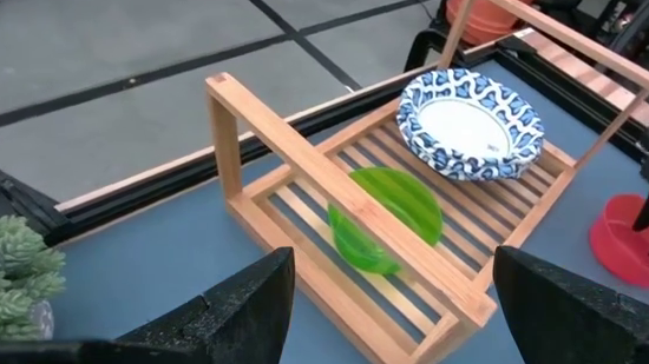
<question>The red bowl at column 621, row 245 on the left side of the tool? Write 1 for yes and 0 for no.</question>
<answer>0</answer>
<question>Can you tell me the distance from the gripper's fingers to the green bowl at column 393, row 186?</question>
<answer>33.4 cm</answer>
<question>Looking at this photo, what's the depth of the red bowl at column 621, row 245?</question>
<answer>43.7 cm</answer>
